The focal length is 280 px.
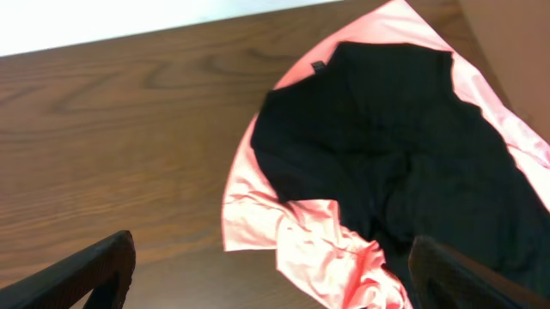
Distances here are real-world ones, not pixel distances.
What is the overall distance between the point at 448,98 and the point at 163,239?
1.518 feet

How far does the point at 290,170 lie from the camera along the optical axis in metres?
0.38

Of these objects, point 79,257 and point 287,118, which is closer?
point 79,257

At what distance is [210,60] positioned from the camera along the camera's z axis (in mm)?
441

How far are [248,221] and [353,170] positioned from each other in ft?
0.51

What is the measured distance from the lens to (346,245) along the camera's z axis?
1.176 ft

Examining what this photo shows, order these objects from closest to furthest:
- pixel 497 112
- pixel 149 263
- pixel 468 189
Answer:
pixel 149 263
pixel 468 189
pixel 497 112

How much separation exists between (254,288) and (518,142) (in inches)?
17.69

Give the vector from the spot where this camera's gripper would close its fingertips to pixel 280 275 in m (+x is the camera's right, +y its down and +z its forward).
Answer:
(0.011, 0.123, 0.262)

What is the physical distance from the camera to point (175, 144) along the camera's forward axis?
39.9 centimetres

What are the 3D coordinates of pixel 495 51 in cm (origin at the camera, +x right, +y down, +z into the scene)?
(37.1, -17.0, 45.9)

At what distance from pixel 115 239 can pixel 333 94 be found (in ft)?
1.23

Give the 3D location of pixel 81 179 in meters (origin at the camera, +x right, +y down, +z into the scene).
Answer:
(-0.261, 0.036, 0.378)

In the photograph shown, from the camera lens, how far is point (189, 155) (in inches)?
15.55

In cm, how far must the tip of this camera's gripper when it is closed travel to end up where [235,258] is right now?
28.7

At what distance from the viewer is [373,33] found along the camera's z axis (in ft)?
1.52

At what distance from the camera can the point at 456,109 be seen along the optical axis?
0.42 meters

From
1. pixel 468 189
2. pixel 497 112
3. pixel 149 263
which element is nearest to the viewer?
pixel 149 263

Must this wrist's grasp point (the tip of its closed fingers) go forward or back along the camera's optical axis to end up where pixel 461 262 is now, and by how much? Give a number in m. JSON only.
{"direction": "back", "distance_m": 0.022}

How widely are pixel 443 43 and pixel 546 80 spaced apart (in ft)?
0.49

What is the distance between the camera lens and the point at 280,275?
14.05 inches

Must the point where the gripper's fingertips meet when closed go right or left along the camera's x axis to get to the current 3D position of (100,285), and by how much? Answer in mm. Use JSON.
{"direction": "left", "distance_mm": 49}

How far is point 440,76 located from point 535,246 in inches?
10.68

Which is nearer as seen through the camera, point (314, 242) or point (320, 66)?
point (314, 242)

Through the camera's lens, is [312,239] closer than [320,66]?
Yes

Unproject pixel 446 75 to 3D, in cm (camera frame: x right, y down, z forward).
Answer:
(27.6, -12.3, 43.9)

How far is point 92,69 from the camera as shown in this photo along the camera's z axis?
1.394ft
